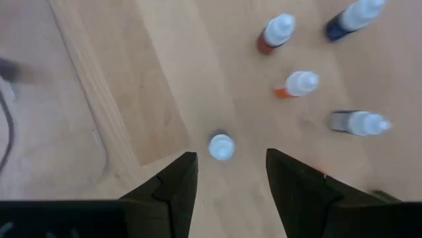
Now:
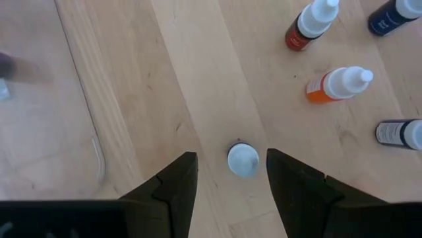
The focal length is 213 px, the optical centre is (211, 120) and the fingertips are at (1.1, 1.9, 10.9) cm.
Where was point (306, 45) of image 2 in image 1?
[273, 51]
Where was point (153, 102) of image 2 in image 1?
[145, 100]
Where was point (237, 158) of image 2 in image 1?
[219, 146]
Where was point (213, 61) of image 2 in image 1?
[197, 63]
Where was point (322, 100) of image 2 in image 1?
[285, 96]
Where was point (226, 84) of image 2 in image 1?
[208, 83]
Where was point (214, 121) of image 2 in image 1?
[199, 115]
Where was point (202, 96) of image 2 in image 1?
[188, 94]
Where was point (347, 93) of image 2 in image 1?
[301, 92]
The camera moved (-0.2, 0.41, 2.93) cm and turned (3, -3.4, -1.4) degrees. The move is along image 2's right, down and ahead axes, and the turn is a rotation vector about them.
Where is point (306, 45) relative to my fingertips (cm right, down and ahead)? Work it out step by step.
Same point in image 1: (273, 51)
Lens distortion: small
Without the rotation = (273, 51) rotated by (-3, 3.4, 1.4) degrees = (287, 64)
Parallax in x = 287 − 306 = -19 px
Pixels from centre = 287 − 211 = 76 px
Depth = (focal length × move right − pixels from centre × move ahead) / parallax = (213 × (-0.2) − 76 × 2.93) / (-19) = (-42.6 − 222.68) / (-19) = -265.28 / (-19) = 14.0 cm
Right of the camera = (x − centre x) × depth / focal length = (306 − 211) × 14.0 / 213 = 6.2 cm
Down from the camera = (y − centre y) × depth / focal length = (45 − 120) × 14.0 / 213 = -4.9 cm
From the fingertips = (right, down, depth) − fingertips = (6.2, -4.9, 14.0) − (1.1, 1.9, 10.9) = (5.1, -6.8, 3.1) cm
Between the fingers? no
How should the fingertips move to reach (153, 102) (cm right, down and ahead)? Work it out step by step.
Same point in image 1: (145, 100)
Lens distortion: small
Without the rotation = (145, 100) rotated by (-3, 3.4, 1.4) degrees = (159, 110)
Parallax in y = 110 − 102 = 8 px, too small to triangulate
Estimated depth ≈ 15.4 cm
Right of the camera = (x − centre x) × depth / focal length = (153 − 211) × 15.4 / 213 = -4.2 cm
Down from the camera = (y − centre y) × depth / focal length = (102 − 120) × 15.4 / 213 = -1.3 cm
From the fingertips = (right, down, depth) − fingertips = (-4.2, -1.3, 15.4) − (1.1, 1.9, 10.9) = (-5.3, -3.2, 4.5) cm
Between the fingers? no
